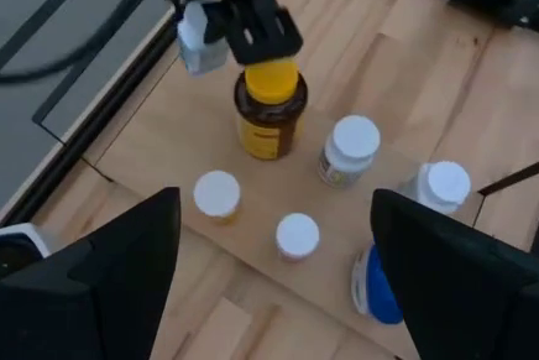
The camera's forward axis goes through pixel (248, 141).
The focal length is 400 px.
**Question:** Roughly where is the white-capped bottle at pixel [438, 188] relative to the camera, in cm? Use x right, y down, z forward for the axes and give x, y, z.
**Answer:** [17.4, 4.3, 36.4]

